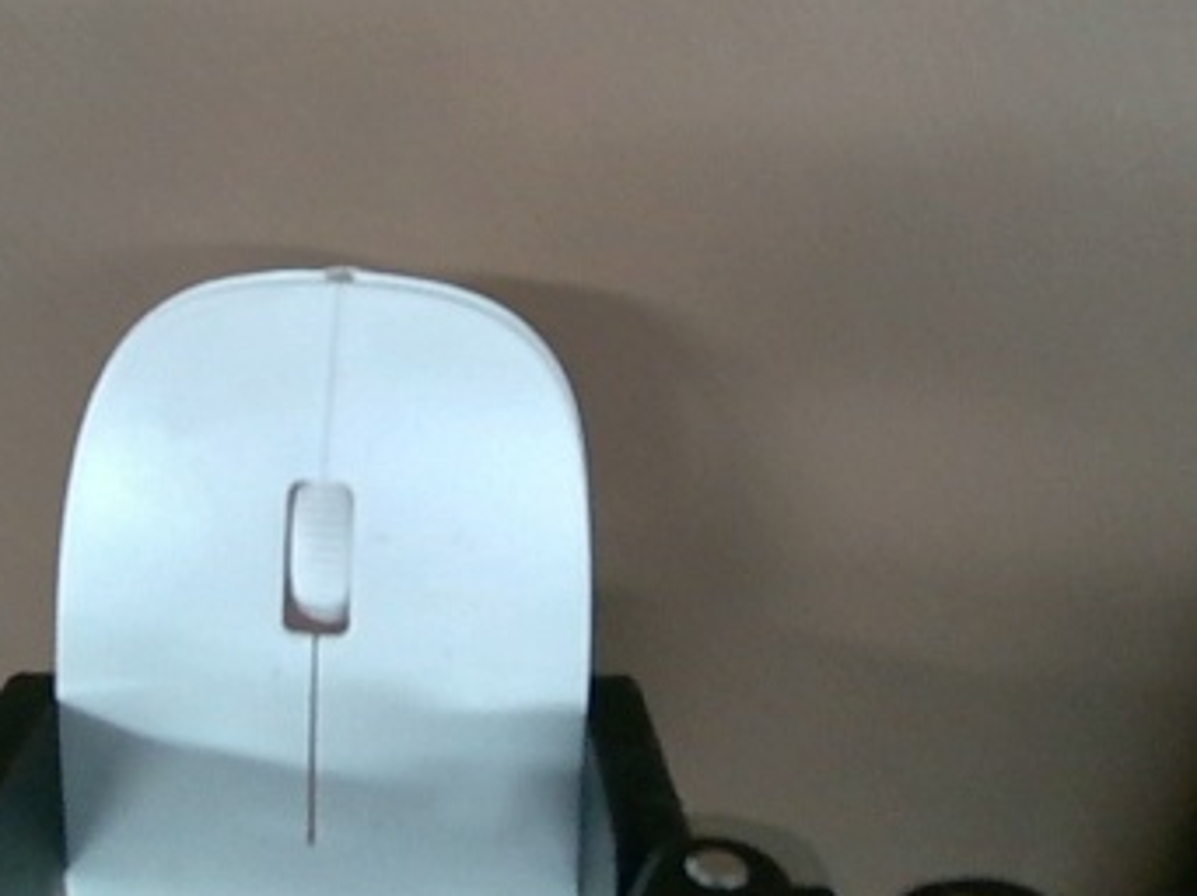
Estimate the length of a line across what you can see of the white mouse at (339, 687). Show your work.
Physical size ≈ 5.8 cm
Edge pixels: (57, 687), (586, 687)
Apparent size = 586 − 57 = 529 px
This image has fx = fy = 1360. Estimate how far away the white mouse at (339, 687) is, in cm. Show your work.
Depth = focal length × physical size / apparent size = 1360 × 5.8 / 529 = 14.9 cm
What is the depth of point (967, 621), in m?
0.171
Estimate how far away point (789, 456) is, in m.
0.169
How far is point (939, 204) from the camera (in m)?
0.162
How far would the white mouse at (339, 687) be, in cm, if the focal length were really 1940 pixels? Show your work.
Depth = focal length × physical size / apparent size = 1940 × 5.8 / 529 = 21.3 cm
